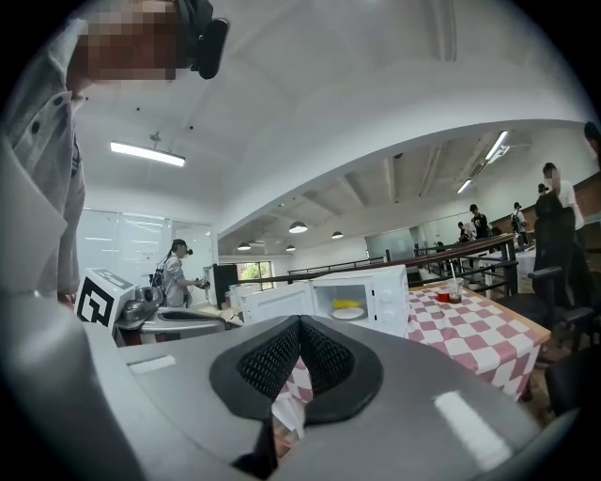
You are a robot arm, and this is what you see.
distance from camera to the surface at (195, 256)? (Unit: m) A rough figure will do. 2.89 m
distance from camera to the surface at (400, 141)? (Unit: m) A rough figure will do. 1.09 m
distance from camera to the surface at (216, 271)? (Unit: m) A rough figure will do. 1.35 m
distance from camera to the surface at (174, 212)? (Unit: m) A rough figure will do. 2.51 m
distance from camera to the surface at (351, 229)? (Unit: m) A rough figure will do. 5.34 m
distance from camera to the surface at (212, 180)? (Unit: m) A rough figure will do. 3.23 m
